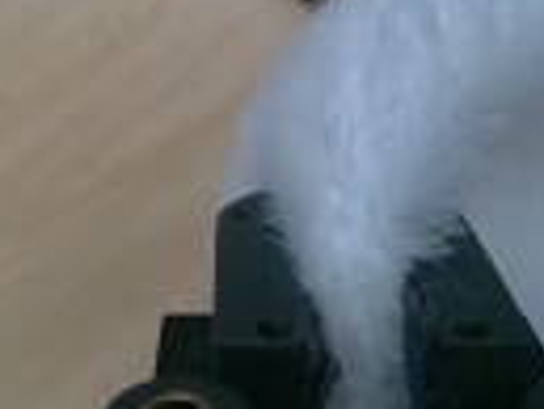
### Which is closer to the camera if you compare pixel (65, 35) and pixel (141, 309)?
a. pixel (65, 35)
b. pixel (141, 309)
b. pixel (141, 309)

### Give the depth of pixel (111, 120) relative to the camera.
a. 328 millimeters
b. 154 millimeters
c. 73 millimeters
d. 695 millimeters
a. 328 millimeters

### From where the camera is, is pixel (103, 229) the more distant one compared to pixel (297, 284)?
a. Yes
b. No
a. Yes

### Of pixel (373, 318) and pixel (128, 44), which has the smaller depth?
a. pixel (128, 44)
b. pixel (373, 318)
b. pixel (373, 318)

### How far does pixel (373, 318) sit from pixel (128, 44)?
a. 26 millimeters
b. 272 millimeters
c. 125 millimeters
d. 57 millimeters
b. 272 millimeters

